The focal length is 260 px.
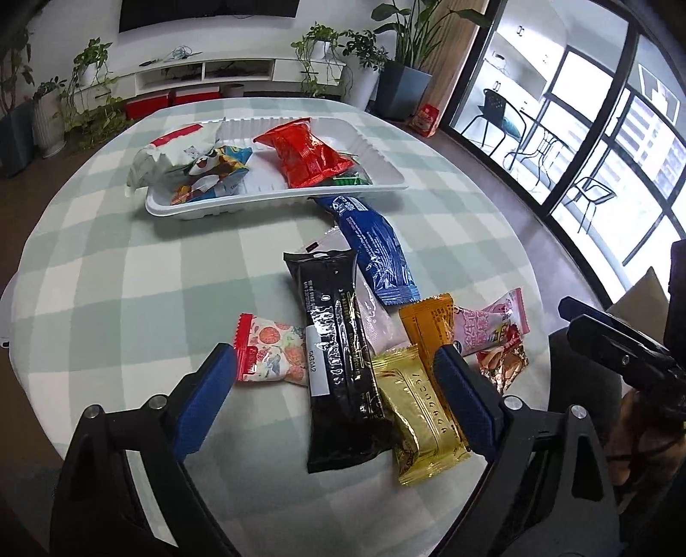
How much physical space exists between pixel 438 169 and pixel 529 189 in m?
2.363

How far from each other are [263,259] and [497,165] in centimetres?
278.6

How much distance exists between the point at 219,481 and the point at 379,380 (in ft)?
0.431

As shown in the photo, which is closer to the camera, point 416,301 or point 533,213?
point 416,301

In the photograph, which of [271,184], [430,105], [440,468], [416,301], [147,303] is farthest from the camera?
[430,105]

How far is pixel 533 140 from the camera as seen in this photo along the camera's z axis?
195.8 cm

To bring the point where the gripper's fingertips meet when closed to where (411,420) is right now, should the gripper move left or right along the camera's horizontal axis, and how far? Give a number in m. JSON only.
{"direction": "right", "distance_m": 0.050}

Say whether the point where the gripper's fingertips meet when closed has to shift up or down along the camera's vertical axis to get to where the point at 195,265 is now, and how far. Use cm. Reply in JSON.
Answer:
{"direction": "up", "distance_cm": 4.3}

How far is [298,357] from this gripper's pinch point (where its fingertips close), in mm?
51

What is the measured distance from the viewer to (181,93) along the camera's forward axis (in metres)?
1.452

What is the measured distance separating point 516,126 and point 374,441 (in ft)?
10.475

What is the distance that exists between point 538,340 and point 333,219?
0.981 ft

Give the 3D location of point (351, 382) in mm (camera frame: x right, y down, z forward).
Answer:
(10, 65, 150)

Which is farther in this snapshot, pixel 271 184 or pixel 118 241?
pixel 271 184

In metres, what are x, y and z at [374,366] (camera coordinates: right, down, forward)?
(0.027, 0.064, 0.173)

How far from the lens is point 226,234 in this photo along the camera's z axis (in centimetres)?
24.3

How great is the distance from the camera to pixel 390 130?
52.8 centimetres

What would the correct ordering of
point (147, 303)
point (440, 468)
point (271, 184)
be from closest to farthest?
point (440, 468)
point (147, 303)
point (271, 184)

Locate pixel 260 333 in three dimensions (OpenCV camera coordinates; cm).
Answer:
(-5.1, 4.1, 17.3)

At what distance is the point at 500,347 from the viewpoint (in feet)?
0.677

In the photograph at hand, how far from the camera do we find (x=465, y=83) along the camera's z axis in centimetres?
203.8

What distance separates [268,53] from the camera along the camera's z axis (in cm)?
141.6

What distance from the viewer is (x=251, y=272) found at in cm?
22.8

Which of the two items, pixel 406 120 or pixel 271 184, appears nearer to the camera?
pixel 271 184

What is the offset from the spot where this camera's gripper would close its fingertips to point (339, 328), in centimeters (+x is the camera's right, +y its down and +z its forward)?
(0.3, 0.0, 3.6)

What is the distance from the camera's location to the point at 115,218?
220mm

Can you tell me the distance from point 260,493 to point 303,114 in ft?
1.933
